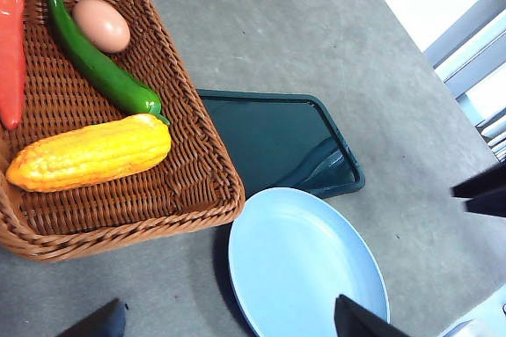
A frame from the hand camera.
Prompt: For the next grasp on the red-orange carrot, shift left or shift right?
Options: right | left
Response: left

Prompt: fingers to the long green vegetable how far
Options: 0.321 m | 0.184 m | 0.560 m | 0.106 m
Response: 0.321 m

Prompt: In this image, how far are the gripper's fingertips from the corn?
Options: 0.215 m | 0.101 m | 0.047 m | 0.460 m
Response: 0.215 m

Prompt: What move in the plane at right angles to the fingers makes the tool tip face the pinkish egg head-on?
Options: 0.127 m right / 0.104 m down | 0.127 m left / 0.104 m down | 0.127 m right / 0.104 m up | 0.127 m left / 0.104 m up
Response: 0.127 m left / 0.104 m up

Prompt: Depth to the pinkish egg, please.
Options: 0.391 m | 0.231 m
Response: 0.391 m

Prompt: in gripper frame, up/down to the red-orange carrot?
Options: 0.077 m up | 0.077 m down
Response: 0.077 m up

Prompt: fingertips to the brown wicker basket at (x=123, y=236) under 0.4 m?
Options: Yes | No
Response: Yes

Prompt: The red-orange carrot — depth?
Options: 0.979 m | 0.318 m | 0.558 m | 1.720 m
Response: 0.318 m

